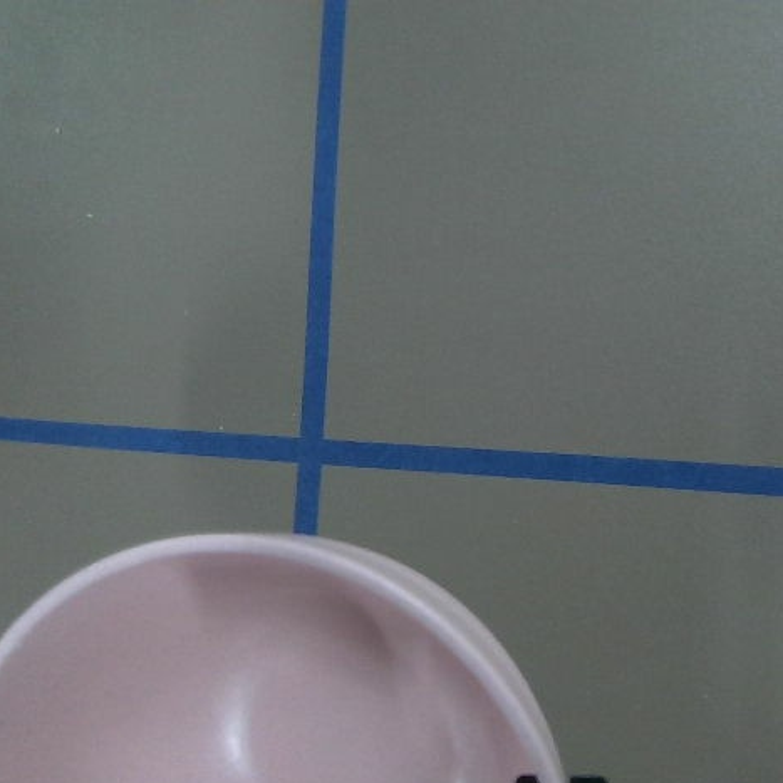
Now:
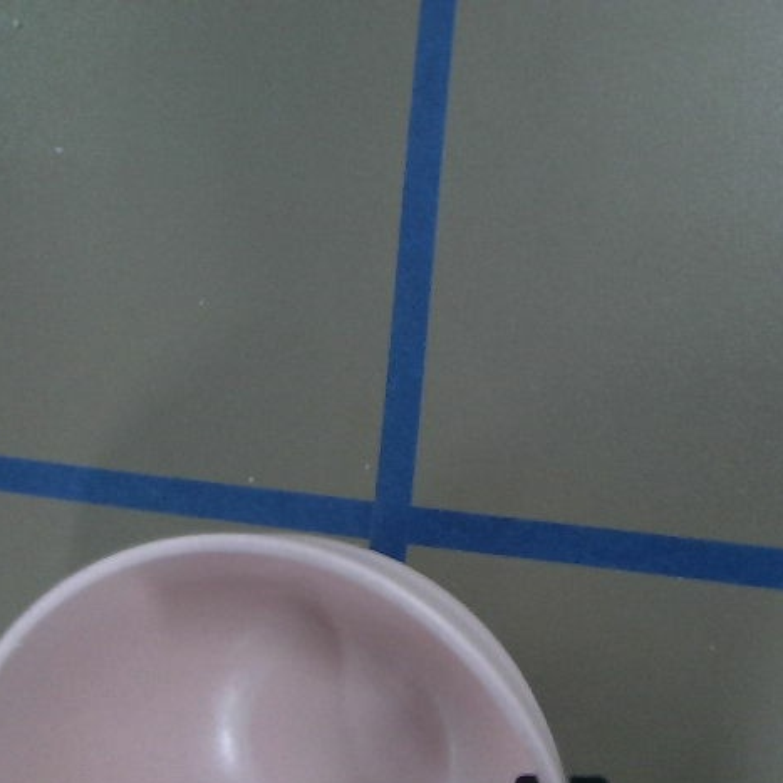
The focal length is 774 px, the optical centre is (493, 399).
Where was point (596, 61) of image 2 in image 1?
[432, 135]
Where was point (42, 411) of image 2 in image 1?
[87, 389]
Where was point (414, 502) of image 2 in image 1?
[326, 435]
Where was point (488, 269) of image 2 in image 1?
[368, 278]
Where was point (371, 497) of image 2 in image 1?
[296, 434]
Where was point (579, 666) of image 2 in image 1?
[433, 537]
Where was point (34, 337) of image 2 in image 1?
[79, 341]
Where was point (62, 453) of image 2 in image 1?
[101, 416]
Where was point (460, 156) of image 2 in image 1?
[347, 204]
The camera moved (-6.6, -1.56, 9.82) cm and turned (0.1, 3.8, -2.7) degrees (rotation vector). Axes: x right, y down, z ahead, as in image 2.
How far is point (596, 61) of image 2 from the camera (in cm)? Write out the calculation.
Match in image 1: (432, 135)
Lens distortion: small
Without the rotation = (432, 135) rotated by (-0.1, -3.8, 2.7) degrees = (393, 131)
Shift in x = 393 − 596 = -203 px
Pixels from centre = 393 − 493 = -100 px
Depth = (focal length × move right − pixels from centre × move ahead) / shift = (774 × (-6.6) − (-100) × 9.82) / (-203) = (-5108.4 − (-982)) / (-203) = -4126.4 / (-203) = 20.3 cm
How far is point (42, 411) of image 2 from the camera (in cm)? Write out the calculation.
Match in image 1: (87, 389)
Lens distortion: small
Without the rotation = (87, 389) rotated by (-0.1, -3.8, 2.7) degrees = (20, 369)
Shift in y = 369 − 411 = -42 px
Pixels from centre = 369 − 399 = -30 px
Depth = (focal length × move down − pixels from centre × move ahead) / shift = (774 × (-1.56) − (-30) × 9.82) / (-42) = (-1207.44 − (-294.6)) / (-42) = -912.84 / (-42) = 21.7 cm
